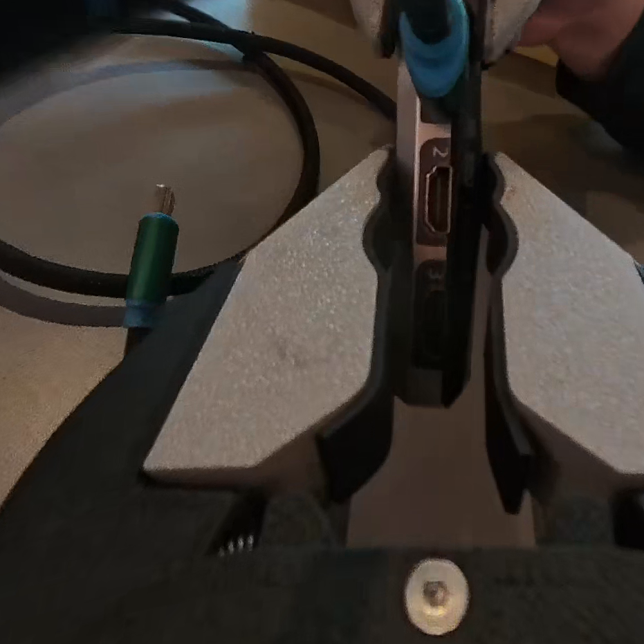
pixel [470, 540] depth (from camera): 19 cm
pixel [247, 178] distance from viewpoint: 24 cm
nearer to lens (pixel [46, 305] / pixel [54, 124]): pixel [46, 305]
pixel [50, 99] distance from viewpoint: 25 cm
